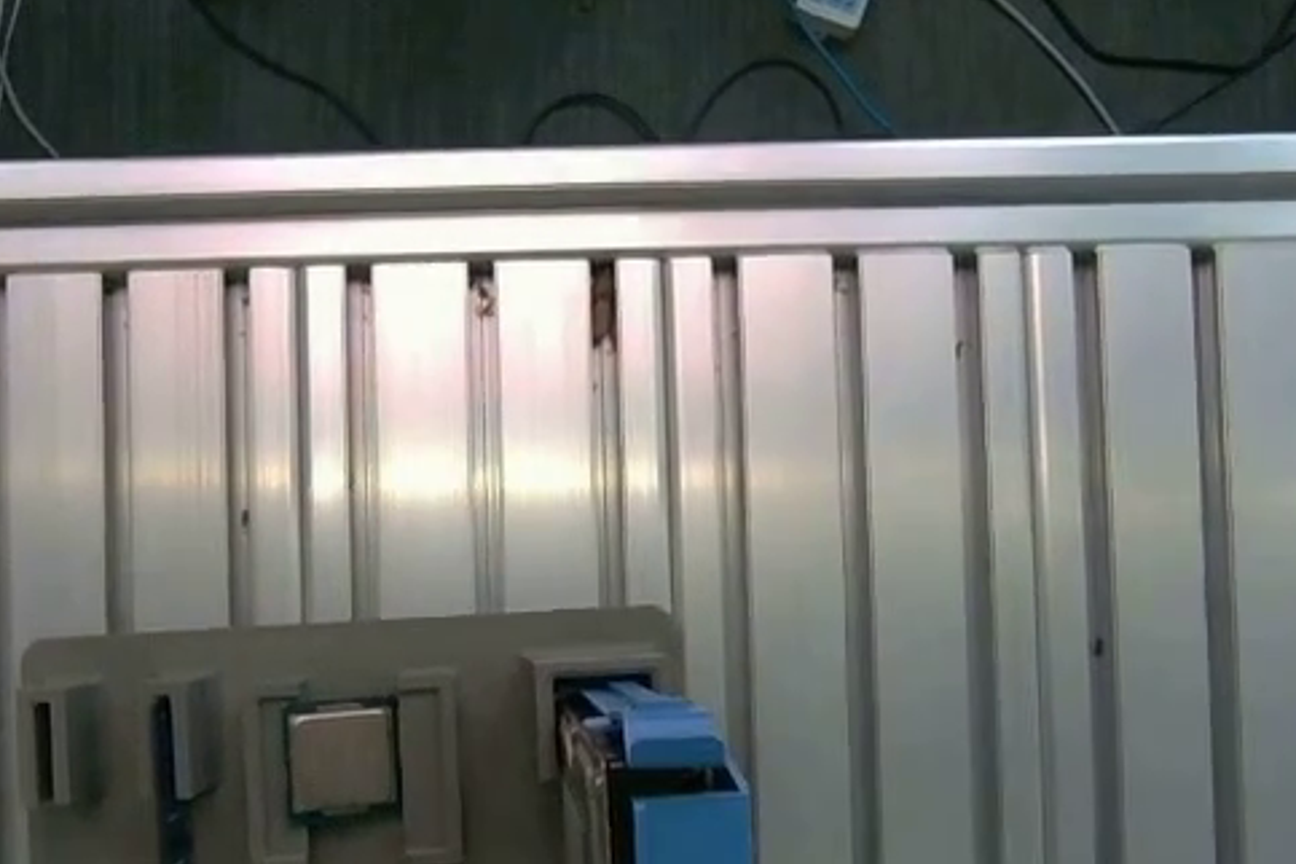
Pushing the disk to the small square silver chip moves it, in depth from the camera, farther
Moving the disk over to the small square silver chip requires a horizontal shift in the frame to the left.
